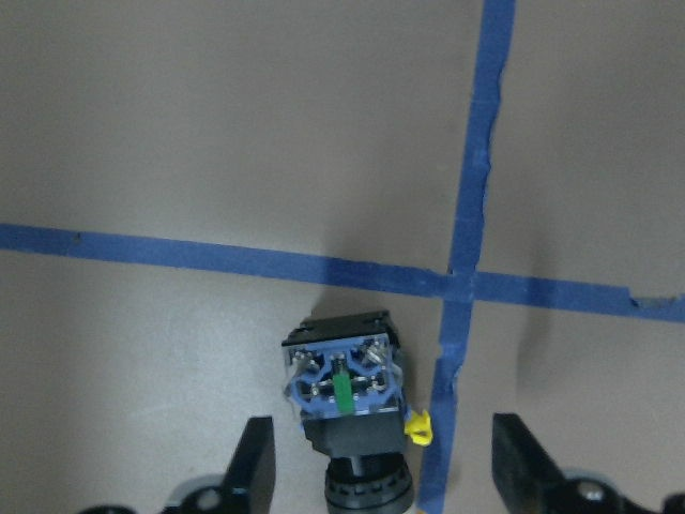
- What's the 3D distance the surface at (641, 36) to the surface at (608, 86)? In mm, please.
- 17 mm
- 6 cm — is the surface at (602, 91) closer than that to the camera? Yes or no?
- no
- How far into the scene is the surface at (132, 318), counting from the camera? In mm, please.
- 183 mm
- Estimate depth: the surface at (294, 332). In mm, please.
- 163 mm
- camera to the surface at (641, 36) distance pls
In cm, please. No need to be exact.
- 15 cm
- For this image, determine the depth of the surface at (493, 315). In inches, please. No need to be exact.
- 7 in
